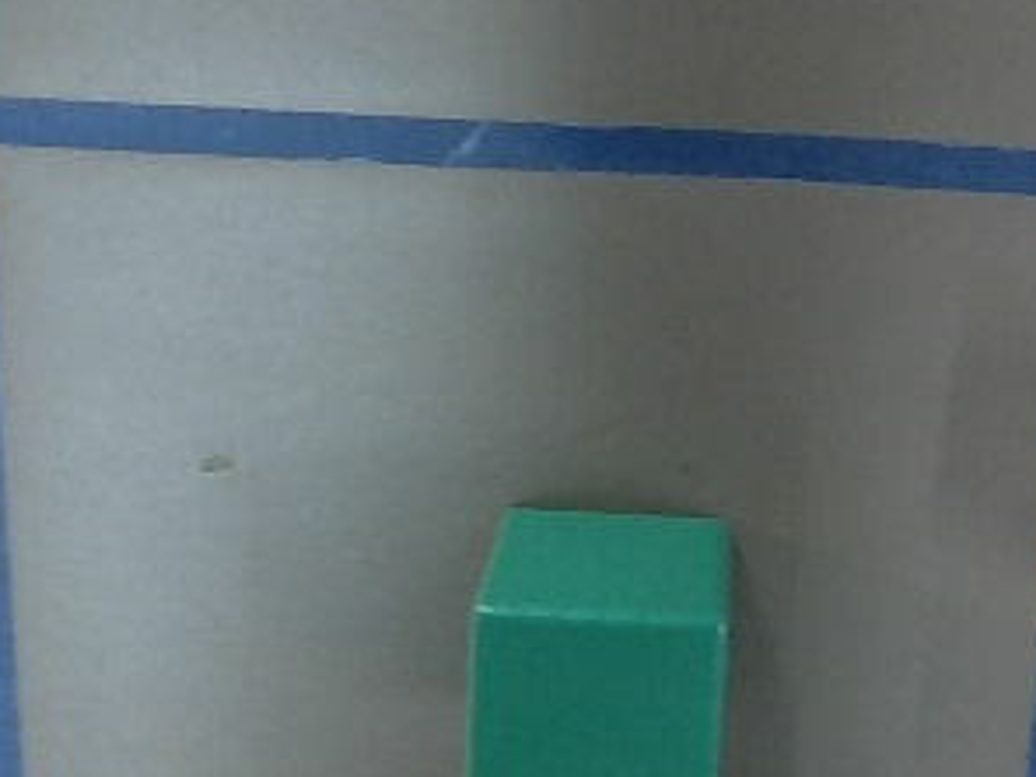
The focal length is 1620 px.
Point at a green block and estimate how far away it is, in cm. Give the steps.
Position in the image: (600, 610)
Endpoints: (474, 666), (726, 681)
Size in pixels = sqrt((726 - 474)^2 + (681 - 666)^2) = 252 px
True size ≈ 4.8 cm
Depth = focal length * true size / size in pixels = 1620 * 4.8 / 252 = 30.9 cm
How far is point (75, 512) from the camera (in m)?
0.353
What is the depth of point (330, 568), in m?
0.359
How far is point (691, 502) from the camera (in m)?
0.356
